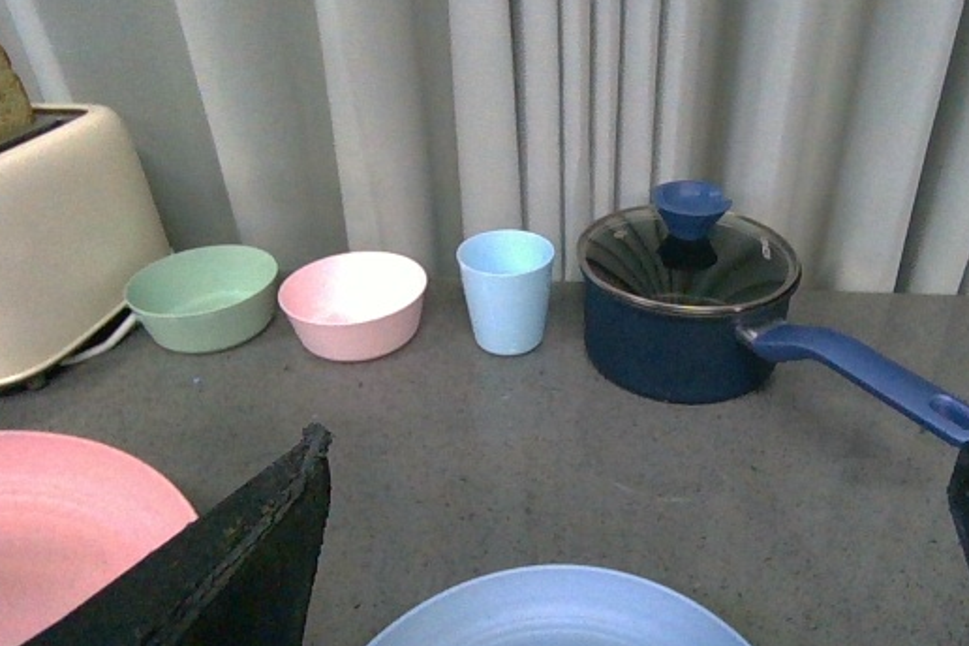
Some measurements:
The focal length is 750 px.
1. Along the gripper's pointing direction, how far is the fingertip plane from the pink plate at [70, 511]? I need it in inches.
approximately 8.7 inches
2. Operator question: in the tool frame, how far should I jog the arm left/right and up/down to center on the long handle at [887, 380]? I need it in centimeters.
right 16.5 centimeters and down 17.8 centimeters
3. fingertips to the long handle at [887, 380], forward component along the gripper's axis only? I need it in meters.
approximately 0.259 meters
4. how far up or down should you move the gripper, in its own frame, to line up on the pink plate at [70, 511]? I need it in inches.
down 9.6 inches
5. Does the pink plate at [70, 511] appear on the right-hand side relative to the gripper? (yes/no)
no
